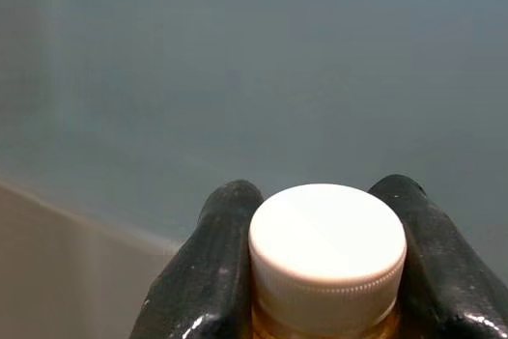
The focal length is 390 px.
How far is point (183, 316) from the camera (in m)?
0.06
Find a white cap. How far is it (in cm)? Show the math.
Pixel: (328, 247)
Endpoints: (252, 267), (405, 254)
Span in the image = √((405 − 252)² + (267 − 254)²) = 154 px
Actual span ≈ 2.6 cm
Distance from the camera = focal length × actual span / span in the image = 390 × 2.6 / 154 = 6.6 cm
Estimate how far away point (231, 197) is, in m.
0.08
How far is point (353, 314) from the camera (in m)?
0.06
